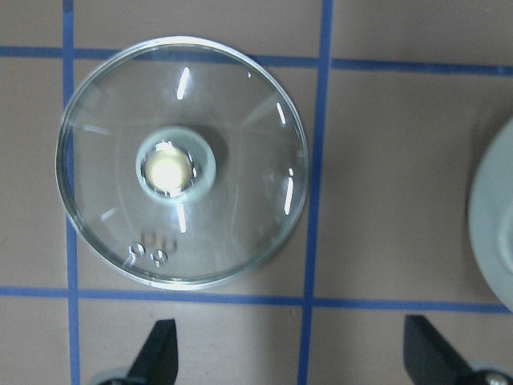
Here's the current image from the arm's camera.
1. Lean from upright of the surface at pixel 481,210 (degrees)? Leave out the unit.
75
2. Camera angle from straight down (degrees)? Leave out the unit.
8
